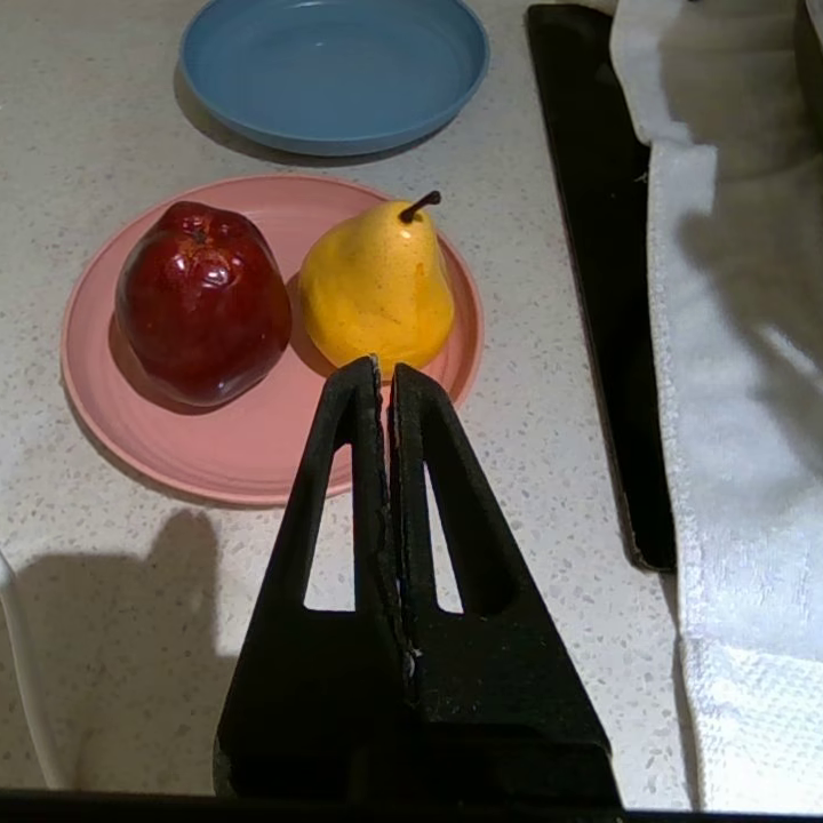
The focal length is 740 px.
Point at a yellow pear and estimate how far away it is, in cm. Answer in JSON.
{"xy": [374, 270], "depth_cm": 27.4}
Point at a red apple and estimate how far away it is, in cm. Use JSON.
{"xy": [201, 287], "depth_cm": 25.9}
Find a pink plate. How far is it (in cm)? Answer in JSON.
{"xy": [222, 453], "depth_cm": 30.1}
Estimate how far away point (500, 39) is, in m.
0.479
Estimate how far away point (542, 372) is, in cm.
33.8
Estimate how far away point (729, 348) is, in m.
0.340
